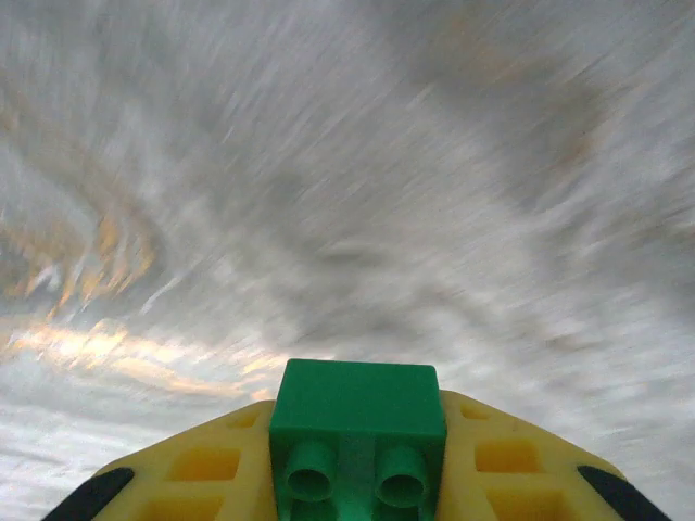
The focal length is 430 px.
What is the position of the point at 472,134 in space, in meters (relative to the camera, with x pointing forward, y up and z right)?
(0.139, 0.042, 0.041)

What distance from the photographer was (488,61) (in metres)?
0.13

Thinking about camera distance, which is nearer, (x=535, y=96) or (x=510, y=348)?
(x=535, y=96)

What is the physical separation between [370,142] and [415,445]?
0.303 feet

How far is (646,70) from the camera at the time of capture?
5.60 inches

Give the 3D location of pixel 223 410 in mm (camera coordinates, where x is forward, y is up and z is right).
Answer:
(157, -56, -47)

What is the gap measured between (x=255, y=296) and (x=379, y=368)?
0.07 metres

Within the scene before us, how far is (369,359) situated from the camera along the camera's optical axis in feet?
0.53

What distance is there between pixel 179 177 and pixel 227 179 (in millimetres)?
14

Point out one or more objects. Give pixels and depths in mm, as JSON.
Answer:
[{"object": "green brick", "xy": [358, 423], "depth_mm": 74}]

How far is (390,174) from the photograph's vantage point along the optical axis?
0.14 m

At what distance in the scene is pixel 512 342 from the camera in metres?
0.17

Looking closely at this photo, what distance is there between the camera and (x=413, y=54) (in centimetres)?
12.8

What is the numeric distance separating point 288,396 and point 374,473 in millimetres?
21

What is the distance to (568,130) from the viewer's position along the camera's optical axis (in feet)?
0.47

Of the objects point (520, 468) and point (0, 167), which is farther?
point (0, 167)

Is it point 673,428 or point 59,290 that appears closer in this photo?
point 59,290

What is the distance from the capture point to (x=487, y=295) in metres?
0.16
